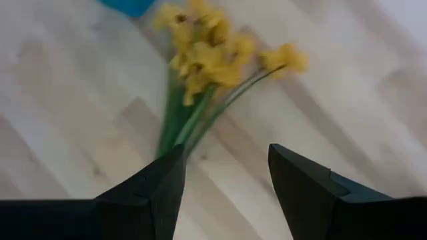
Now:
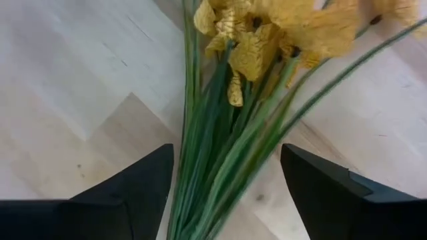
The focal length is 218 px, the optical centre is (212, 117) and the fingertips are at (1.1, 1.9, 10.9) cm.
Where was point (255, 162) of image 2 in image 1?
[200, 135]
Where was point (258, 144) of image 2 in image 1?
[202, 124]
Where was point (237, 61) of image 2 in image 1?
[189, 84]
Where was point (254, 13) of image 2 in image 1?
[199, 63]
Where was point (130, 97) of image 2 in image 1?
[137, 98]
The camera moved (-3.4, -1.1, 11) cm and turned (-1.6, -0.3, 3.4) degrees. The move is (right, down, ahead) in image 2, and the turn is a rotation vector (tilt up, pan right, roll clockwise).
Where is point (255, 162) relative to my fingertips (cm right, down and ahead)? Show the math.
In image 1: (200, 135)
Lens distortion: small
With the camera's turn undone = (200, 135) rotated by (1.6, 0.3, -3.4) degrees = (202, 130)
Shift in x = 202 − 255 = -53 px
Pixels from centre = 202 − 212 = -10 px
Depth = (focal length × move right − pixels from centre × move ahead) ÷ shift = (218 × (-3.4) − (-10) × 11) ÷ (-53) = (-741.2 − (-110)) ÷ (-53) = -631.2 ÷ (-53) = 11.9 cm
Right of the camera = (x − centre x) × depth ÷ focal length = (255 − 212) × 11.9 ÷ 218 = 2.3 cm
Down from the camera = (y − centre y) × depth ÷ focal length = (162 − 117) × 11.9 ÷ 218 = 2.5 cm
From the fingertips = (right, down, depth) − fingertips = (2.3, 2.5, 11.9) − (1.1, 1.9, 10.9) = (1.2, 0.6, 1.0) cm
If I closed now, would that point be between the fingertips? maybe
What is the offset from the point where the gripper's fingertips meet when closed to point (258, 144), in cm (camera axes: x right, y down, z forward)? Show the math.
In image 1: (202, 124)
Lens distortion: small
With the camera's turn undone = (202, 124) rotated by (1.6, 0.3, -3.4) degrees = (203, 118)
Shift in x = 203 − 258 = -55 px
Pixels from centre = 203 − 212 = -9 px
Depth = (focal length × move right − pixels from centre × move ahead) ÷ shift = (218 × (-3.4) − (-9) × 11) ÷ (-55) = (-741.2 − (-99)) ÷ (-55) = -642.2 ÷ (-55) = 11.7 cm
Right of the camera = (x − centre x) × depth ÷ focal length = (258 − 212) × 11.7 ÷ 218 = 2.5 cm
Down from the camera = (y − centre y) × depth ÷ focal length = (144 − 117) × 11.7 ÷ 218 = 1.4 cm
From the fingertips = (right, down, depth) − fingertips = (2.5, 1.4, 11.7) − (1.1, 1.9, 10.9) = (1.4, -0.5, 0.8) cm
If I closed now, would that point be between the fingertips? maybe
